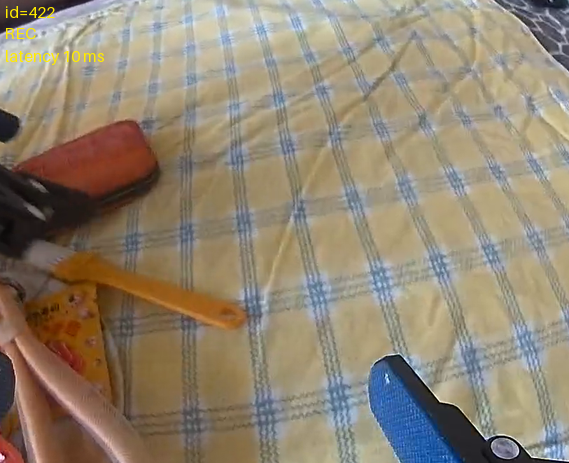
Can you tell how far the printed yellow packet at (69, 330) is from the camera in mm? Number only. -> 165
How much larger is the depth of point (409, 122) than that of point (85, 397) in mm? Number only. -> 104
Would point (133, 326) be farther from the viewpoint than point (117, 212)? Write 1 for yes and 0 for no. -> 0
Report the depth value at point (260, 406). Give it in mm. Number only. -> 156
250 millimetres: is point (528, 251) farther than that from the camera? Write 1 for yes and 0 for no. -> 0
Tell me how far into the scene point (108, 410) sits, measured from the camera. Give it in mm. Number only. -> 135
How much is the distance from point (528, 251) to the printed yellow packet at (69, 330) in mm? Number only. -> 214
